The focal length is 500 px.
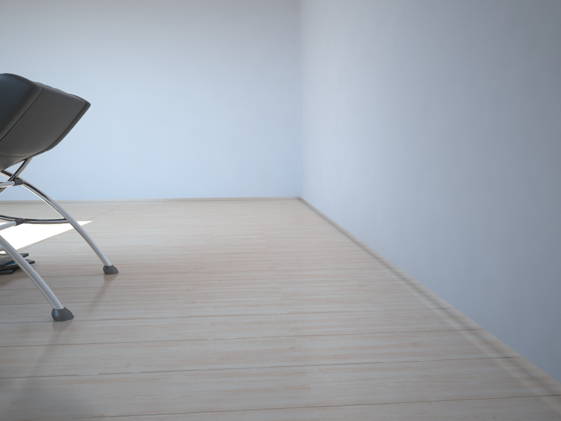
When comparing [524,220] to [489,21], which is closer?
[524,220]

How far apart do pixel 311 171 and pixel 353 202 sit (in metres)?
2.13

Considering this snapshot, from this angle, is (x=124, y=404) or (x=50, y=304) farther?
(x=50, y=304)

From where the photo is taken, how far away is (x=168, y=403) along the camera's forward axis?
1309 mm

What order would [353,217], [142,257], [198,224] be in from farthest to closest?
1. [198,224]
2. [353,217]
3. [142,257]

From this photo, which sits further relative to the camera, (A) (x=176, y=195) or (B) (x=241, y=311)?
(A) (x=176, y=195)

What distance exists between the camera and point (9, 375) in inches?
58.2

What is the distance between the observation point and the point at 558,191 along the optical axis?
1.32 m

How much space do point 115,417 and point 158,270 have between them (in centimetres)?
159

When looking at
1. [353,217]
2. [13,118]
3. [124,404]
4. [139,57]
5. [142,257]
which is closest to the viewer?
[124,404]

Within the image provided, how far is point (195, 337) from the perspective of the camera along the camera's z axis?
5.84 ft

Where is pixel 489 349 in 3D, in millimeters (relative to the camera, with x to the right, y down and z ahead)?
(688, 458, 1652)

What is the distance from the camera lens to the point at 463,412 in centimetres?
126

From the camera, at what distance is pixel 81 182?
6647 millimetres

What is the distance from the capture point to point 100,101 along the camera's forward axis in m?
6.55

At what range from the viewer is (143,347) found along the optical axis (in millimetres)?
1688

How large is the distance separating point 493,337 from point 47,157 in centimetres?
628

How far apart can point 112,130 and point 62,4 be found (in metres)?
1.67

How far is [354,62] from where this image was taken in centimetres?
359

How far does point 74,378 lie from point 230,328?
0.58 m

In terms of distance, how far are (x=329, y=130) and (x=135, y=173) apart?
10.4 feet

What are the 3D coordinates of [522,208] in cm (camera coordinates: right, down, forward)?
(72, -1, 149)

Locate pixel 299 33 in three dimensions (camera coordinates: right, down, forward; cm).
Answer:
(25, -233, 665)
